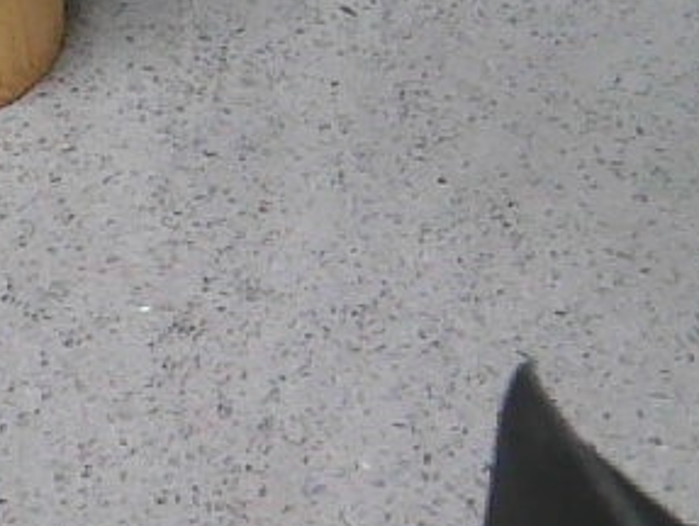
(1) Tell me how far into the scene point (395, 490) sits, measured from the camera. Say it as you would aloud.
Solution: twelve inches
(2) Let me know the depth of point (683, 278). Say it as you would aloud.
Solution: fourteen inches
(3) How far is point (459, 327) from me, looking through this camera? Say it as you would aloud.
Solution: thirteen inches
